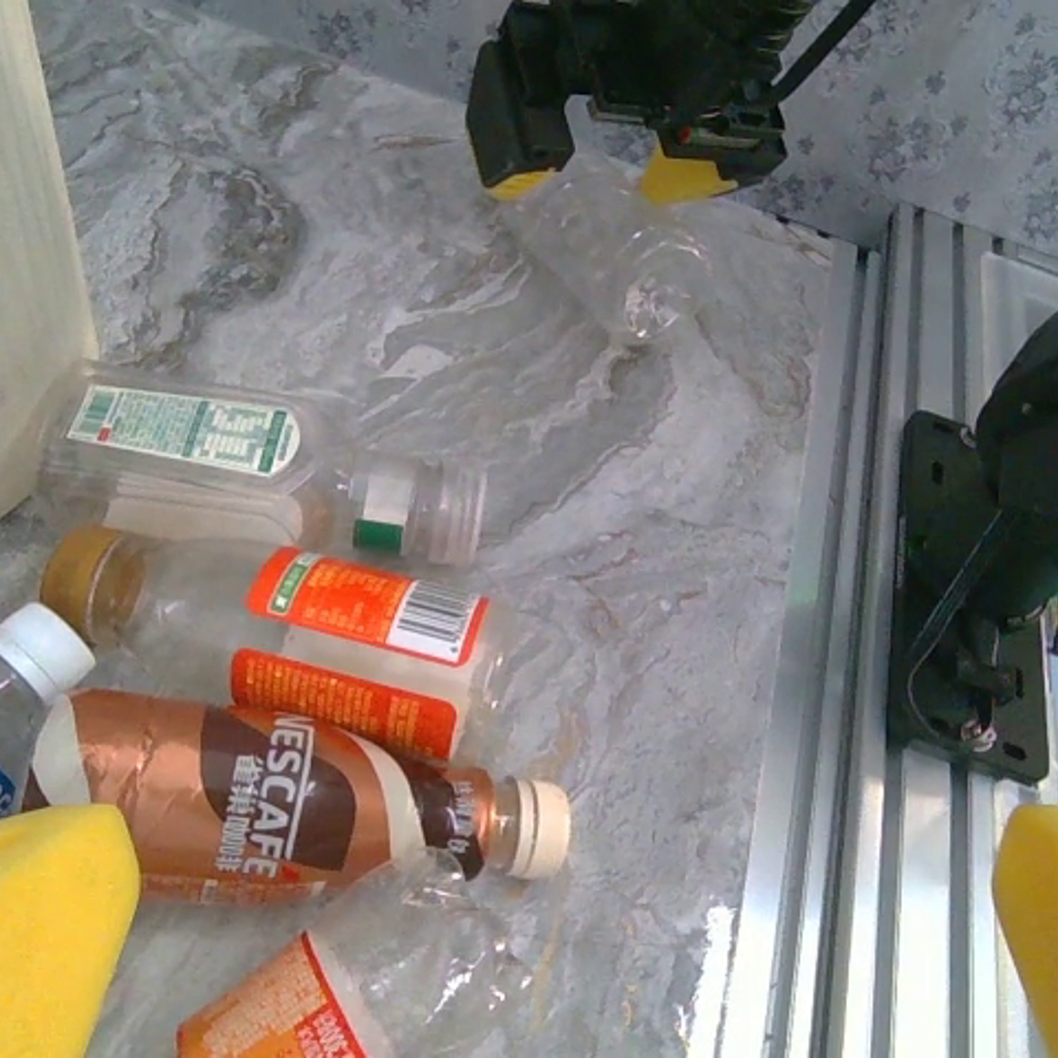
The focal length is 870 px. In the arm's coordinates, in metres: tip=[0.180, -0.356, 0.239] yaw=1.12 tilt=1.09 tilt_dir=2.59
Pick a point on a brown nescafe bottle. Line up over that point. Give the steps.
Brown nescafe bottle: pixel (276, 805)
Going straight down, the gripper lands at: (443, 1033)
Offset right in the image ≈ -0.053 m
Offset up in the image ≈ 0.056 m
Image right, in the arm's axes = (cos(yaw), sin(yaw)) = (cos(1.12), sin(1.12)) = (0.436, 0.900)
Image up, in the arm's axes = (-sin(yaw), cos(yaw)) = (-0.900, 0.436)
Move = offset right · image right + offset up · image up = -0.053 · (0.436, 0.900) + 0.056 · (-0.900, 0.436) = (-0.074, -0.023) m
Goal = tip + move = (0.180, -0.356) + (-0.074, -0.023) = (0.106, -0.379) m
Distance to move = √((-0.074)² + (-0.023)²) = 0.077 m
Lined up before moving (within 0.02 m)? 0.077 ≥ 0.02, so no
